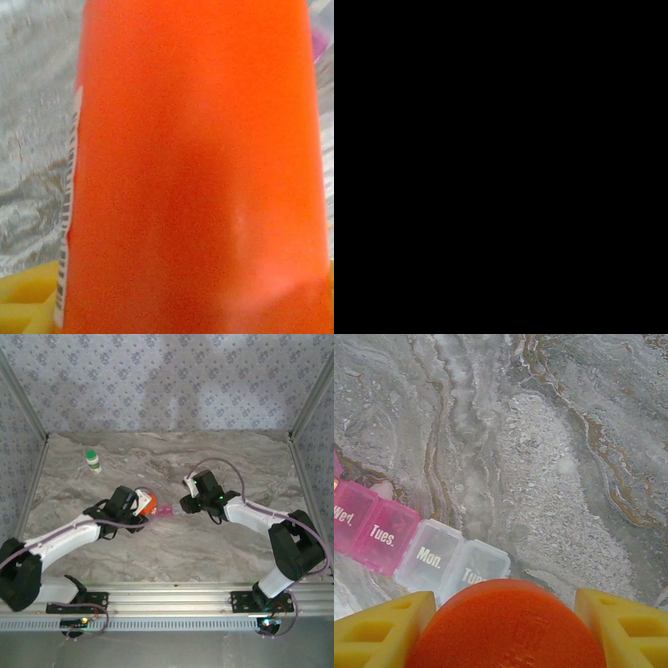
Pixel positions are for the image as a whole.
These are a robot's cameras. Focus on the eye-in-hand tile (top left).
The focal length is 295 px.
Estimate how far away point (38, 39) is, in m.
0.216
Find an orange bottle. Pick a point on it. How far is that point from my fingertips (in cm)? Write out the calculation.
Where the fingertips would meet: at (194, 265), depth ~ 9.3 cm
Orange bottle: at (194, 162), depth ~ 5.3 cm
Ahead = object depth - fingertip depth = 5.3 - 9.3 = -4.0 cm
Right of the fingertips ~ -0.1 cm
Down from the fingertips ~ -3.4 cm
Distance = sqrt(ahead**2 + right**2 + down**2) = sqrt((-4.0)**2 + (-0.1)**2 + (-3.4)**2) = 5.3 cm
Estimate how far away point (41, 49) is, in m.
0.214
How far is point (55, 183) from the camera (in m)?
0.194
